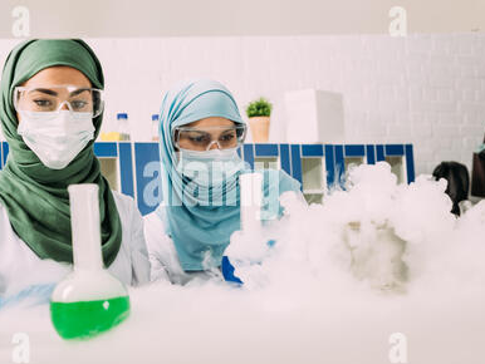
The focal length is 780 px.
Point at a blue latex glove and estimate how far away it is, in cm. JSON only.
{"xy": [20, 296], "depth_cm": 143.9}
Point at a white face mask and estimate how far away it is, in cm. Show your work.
Location: (55, 134)
Endpoints: (18, 132), (93, 136)
Span in pixels = √((93 - 18)² + (136 - 132)²) = 75 px
Actual span ≈ 14.5 cm
Depth = focal length × actual span / span in pixels = 780 × 14.5 / 75 = 150.8 cm
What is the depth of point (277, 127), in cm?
166.3
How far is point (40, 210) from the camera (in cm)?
155.7
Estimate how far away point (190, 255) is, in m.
1.611
